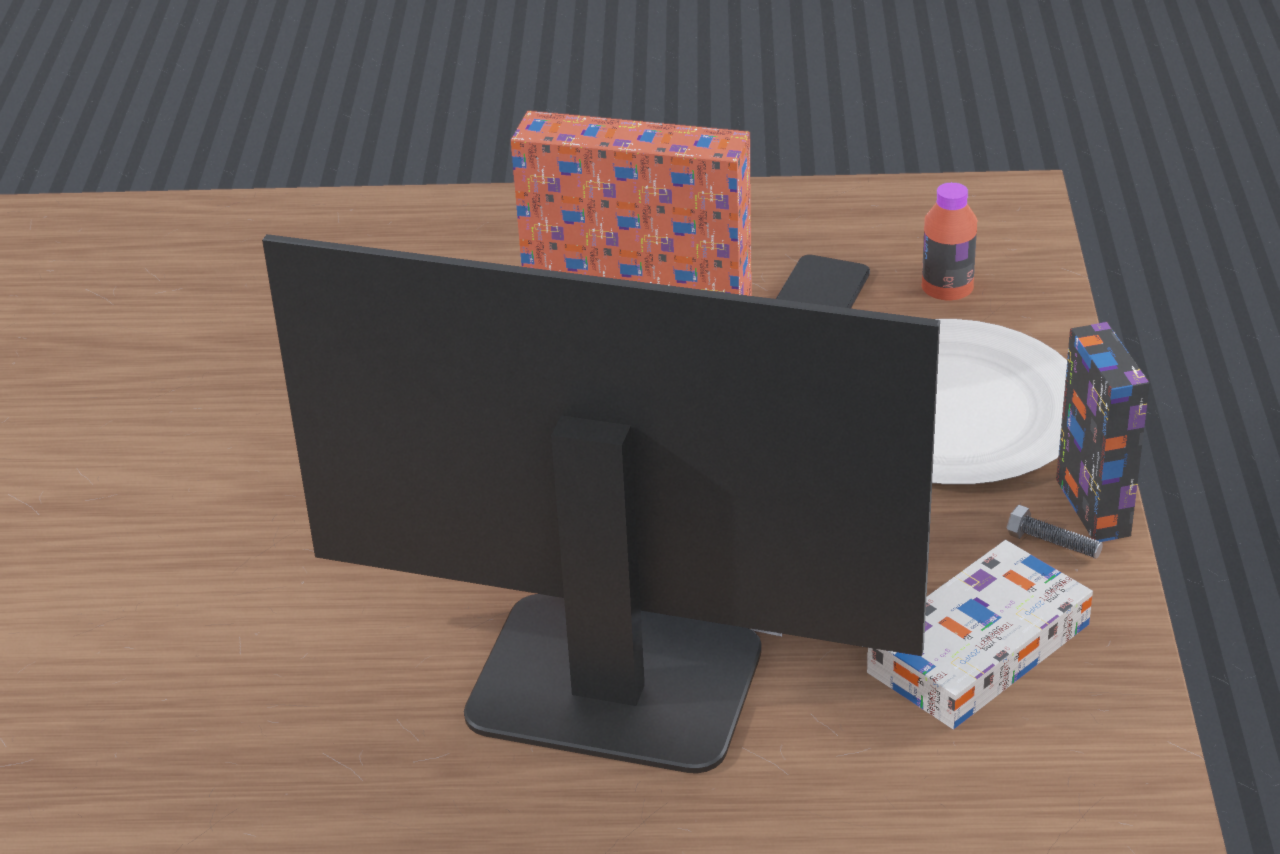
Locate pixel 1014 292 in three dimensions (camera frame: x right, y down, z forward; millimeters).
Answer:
(380, -137, 2323)

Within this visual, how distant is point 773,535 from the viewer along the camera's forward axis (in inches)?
68.64

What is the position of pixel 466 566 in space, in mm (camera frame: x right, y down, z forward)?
(-141, 113, 1855)

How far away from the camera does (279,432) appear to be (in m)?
2.186

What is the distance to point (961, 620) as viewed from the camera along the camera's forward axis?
6.177ft

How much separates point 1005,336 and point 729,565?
581 millimetres

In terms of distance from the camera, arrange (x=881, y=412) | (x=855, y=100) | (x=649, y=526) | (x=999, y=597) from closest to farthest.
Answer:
1. (x=881, y=412)
2. (x=649, y=526)
3. (x=999, y=597)
4. (x=855, y=100)

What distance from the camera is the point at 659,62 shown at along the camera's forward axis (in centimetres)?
415.8

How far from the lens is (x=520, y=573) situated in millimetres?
1843

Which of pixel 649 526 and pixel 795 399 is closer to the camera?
pixel 795 399

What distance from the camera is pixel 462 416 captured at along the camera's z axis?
1.758 m

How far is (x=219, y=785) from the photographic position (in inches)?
71.75

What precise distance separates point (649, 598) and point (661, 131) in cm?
44.8

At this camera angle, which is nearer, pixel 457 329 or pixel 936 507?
pixel 457 329

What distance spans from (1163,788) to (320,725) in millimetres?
676

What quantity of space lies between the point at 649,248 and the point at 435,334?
0.390m

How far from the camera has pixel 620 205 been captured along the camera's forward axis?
2.037 metres

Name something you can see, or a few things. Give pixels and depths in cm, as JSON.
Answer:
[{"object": "bolt", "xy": [1050, 533], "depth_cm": 199.9}, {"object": "bottle", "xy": [949, 245], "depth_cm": 227.6}]
